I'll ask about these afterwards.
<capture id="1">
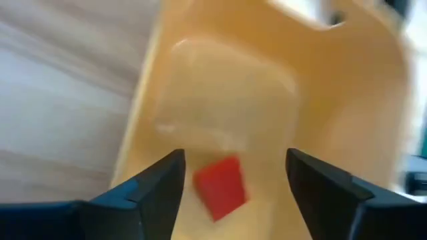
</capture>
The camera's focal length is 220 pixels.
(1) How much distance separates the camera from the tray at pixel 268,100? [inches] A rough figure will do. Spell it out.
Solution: seven inches
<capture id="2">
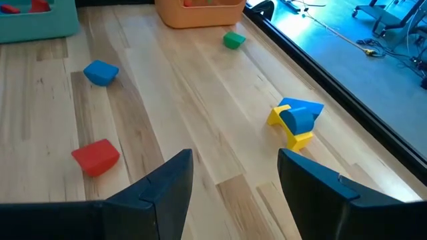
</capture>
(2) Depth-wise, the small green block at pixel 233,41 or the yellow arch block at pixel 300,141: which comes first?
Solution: the yellow arch block
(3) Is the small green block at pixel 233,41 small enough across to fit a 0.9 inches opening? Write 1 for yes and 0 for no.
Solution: 0
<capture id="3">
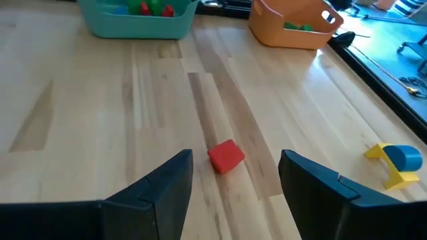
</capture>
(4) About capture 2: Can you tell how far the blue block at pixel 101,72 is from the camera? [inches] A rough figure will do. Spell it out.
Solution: twelve inches
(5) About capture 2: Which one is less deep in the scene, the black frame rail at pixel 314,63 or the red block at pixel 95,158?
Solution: the red block
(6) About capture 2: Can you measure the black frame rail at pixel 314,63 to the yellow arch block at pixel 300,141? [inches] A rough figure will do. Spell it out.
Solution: nine inches
